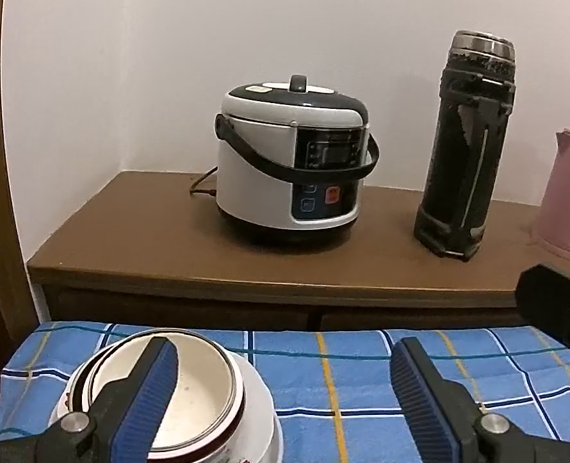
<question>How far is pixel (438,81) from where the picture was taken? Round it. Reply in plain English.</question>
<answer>It's 29 inches away.</answer>
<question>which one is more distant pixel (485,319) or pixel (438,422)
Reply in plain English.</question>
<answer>Pixel (485,319) is further.</answer>
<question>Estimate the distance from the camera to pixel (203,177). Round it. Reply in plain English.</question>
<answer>Around 29 inches.</answer>
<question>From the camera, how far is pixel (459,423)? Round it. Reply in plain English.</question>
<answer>The depth is 3 inches.</answer>
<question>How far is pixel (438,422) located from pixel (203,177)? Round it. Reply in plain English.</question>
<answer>Looks like 28 inches.</answer>
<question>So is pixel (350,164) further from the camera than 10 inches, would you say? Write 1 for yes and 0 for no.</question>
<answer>1</answer>
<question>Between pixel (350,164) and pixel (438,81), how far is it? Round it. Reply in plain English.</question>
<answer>That's roughly 16 inches.</answer>
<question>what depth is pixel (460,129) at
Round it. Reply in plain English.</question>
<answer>The camera is 20 inches from pixel (460,129).</answer>
